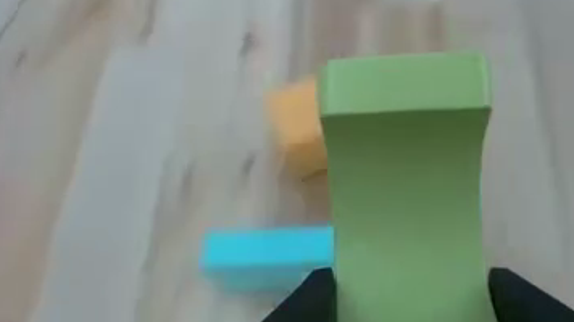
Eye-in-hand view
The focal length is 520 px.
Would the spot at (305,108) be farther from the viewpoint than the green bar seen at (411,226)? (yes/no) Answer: yes
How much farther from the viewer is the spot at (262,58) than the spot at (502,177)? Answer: In this image, the spot at (262,58) is behind the spot at (502,177) by roughly 5.3 cm.
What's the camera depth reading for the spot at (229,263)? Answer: From the lens, the spot at (229,263) is about 19.1 cm away.
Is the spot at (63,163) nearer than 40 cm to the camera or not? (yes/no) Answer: yes
